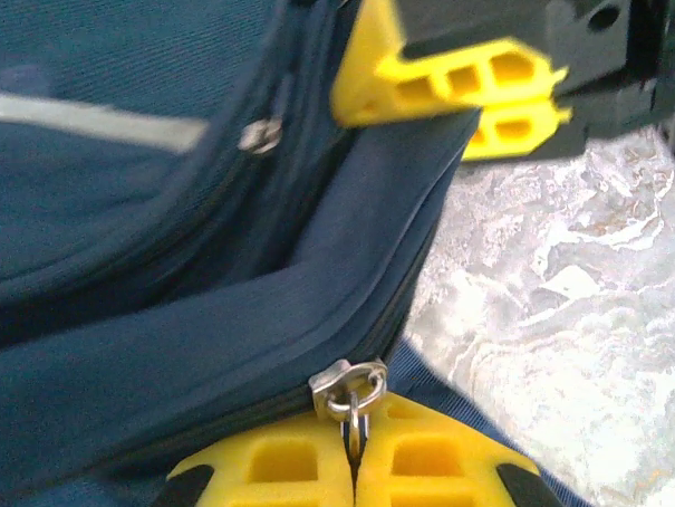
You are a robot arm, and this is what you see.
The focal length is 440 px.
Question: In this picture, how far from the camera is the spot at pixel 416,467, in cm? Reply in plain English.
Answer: 7.1 cm from the camera.

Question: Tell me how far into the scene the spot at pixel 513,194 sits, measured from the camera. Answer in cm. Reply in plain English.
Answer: Looks like 26.1 cm.

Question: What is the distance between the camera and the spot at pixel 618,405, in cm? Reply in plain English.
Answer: Depth: 21.2 cm.

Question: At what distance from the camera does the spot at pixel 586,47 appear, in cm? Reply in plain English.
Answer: The depth is 9.4 cm.

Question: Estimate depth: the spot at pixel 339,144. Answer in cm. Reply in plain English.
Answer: Depth: 15.7 cm.

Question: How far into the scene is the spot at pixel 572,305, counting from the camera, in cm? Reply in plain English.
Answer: 23.4 cm.

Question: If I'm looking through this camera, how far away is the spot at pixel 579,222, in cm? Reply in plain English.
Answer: I'd say 26.4 cm.

